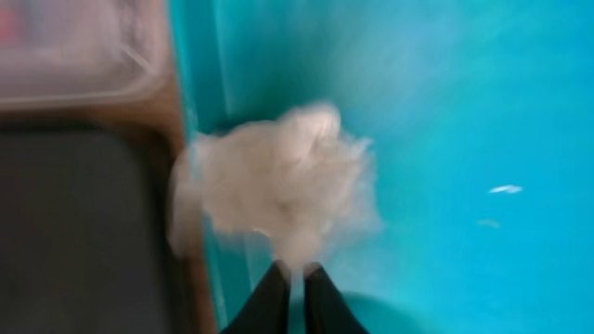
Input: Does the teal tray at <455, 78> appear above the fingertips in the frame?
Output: Yes.
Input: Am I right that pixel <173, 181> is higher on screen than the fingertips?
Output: Yes.
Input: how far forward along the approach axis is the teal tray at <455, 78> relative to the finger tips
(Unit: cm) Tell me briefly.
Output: 6.1 cm more.
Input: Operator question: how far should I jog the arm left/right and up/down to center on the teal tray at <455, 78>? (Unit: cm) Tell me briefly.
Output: 6.8 cm right and 5.0 cm up, then it's aligned.
